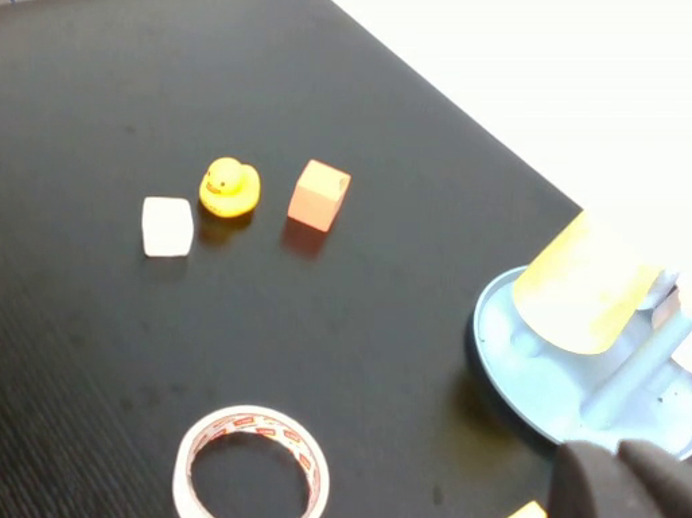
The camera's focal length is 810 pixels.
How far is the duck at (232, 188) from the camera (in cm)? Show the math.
Real size ≈ 4.7 cm
Opposite edges: (199, 188), (260, 188)
Size in the image = 260 - 199 = 61 px
Distance = focal length · real size / size in the image = 810 · 4.7 / 61 = 62.4 cm
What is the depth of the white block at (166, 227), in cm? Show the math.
Real size ≈ 3.8 cm
Opposite edges: (142, 227), (194, 227)
Size in the image = 194 - 142 = 52 px
Distance = focal length · real size / size in the image = 810 · 3.8 / 52 = 59.2 cm
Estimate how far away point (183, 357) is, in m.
0.522
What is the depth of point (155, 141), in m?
0.656
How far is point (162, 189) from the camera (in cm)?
62.1
